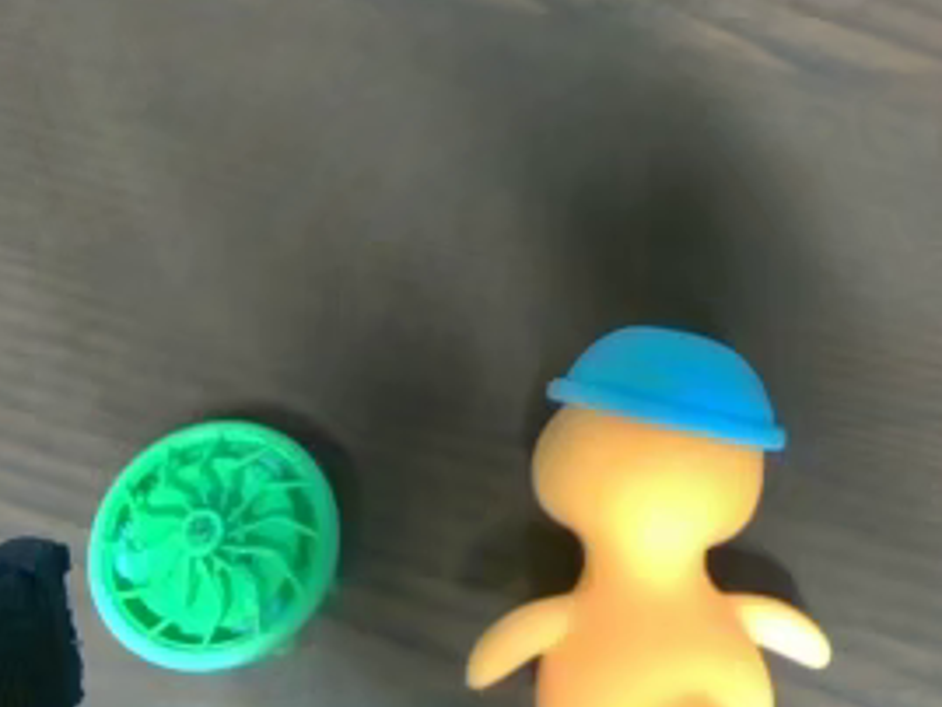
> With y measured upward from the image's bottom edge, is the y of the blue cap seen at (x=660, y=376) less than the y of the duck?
no
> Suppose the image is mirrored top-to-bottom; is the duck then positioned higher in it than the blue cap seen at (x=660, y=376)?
yes
